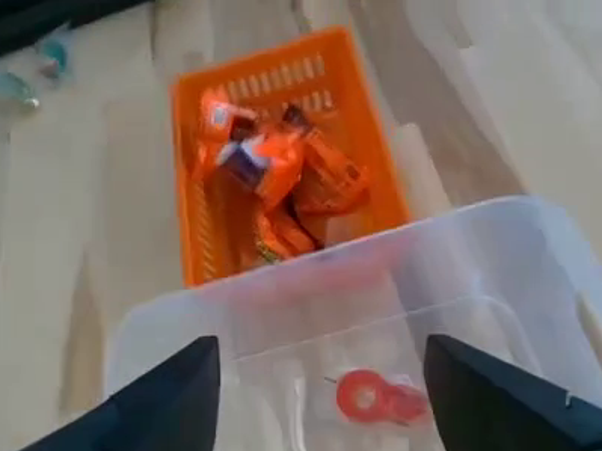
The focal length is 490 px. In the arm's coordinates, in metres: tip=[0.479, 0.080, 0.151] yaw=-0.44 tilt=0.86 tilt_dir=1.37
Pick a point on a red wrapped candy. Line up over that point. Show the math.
Red wrapped candy: pixel (379, 398)
Spot straight below the gripper: (388, 446)
Offset right in the image ≈ -0.002 m
Offset up in the image ≈ 0.021 m
Image right, in the arm's axes = (cos(yaw), sin(yaw)) = (cos(-0.44), sin(-0.44)) = (0.905, -0.426)
Image up, in the arm's axes = (-sin(yaw), cos(yaw)) = (0.426, 0.905)
Move = offset right * image right + offset up * image up = -0.002 * (0.905, -0.426) + 0.021 * (0.426, 0.905) = (0.007, 0.020) m
Target = tip + move = (0.479, 0.080) + (0.007, 0.020) = (0.486, 0.100) m
Length of the move = sqrt(0.007^2 + 0.020^2) = 0.021 m
Lined up to begin with (within 0.02 m)? 0.021 >= 0.02, so no
